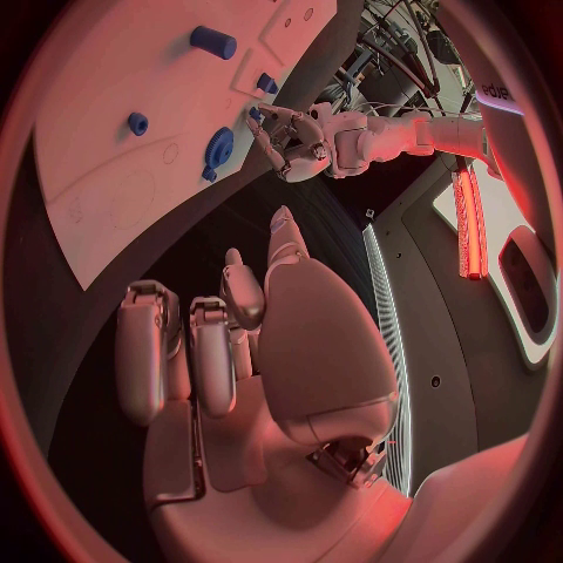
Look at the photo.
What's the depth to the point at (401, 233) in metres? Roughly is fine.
2.10 meters
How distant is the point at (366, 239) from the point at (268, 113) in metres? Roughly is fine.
2.94 meters
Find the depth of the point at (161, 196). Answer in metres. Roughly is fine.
0.17 meters
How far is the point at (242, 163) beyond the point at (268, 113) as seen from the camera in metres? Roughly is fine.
0.16 meters
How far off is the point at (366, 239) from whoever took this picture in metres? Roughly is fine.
2.60 meters
